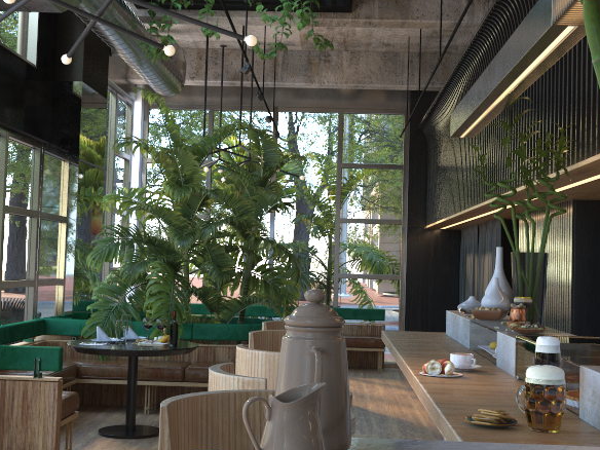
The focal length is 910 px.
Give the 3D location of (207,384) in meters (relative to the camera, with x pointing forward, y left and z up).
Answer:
(8.61, 0.87, -1.50)

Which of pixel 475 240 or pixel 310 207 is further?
pixel 310 207

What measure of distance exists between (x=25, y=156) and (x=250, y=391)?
7084 millimetres

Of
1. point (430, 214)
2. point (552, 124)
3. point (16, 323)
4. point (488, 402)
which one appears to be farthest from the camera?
point (430, 214)

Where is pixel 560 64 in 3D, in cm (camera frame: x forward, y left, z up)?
(545, -156, 96)

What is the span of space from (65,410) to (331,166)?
768 cm

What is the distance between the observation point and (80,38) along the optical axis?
17.0ft

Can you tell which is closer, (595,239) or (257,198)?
(595,239)

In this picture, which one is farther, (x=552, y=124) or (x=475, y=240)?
(x=475, y=240)

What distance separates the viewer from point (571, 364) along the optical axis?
9.00 ft

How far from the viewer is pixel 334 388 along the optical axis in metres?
1.29

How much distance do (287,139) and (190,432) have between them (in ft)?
37.2

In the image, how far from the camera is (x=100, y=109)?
10102 millimetres

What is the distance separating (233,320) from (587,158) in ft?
19.9

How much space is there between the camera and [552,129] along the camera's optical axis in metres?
5.63

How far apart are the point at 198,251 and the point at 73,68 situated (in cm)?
230

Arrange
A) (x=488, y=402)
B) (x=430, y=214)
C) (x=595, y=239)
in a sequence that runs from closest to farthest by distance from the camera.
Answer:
(x=488, y=402) → (x=595, y=239) → (x=430, y=214)

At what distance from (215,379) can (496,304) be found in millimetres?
2369

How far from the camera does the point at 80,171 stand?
30.9 feet

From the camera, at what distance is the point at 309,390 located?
1169 mm

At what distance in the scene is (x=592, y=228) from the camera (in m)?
7.03

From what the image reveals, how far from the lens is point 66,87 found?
9.37 m

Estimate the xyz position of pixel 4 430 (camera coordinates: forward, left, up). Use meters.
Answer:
(6.24, 2.01, -1.40)
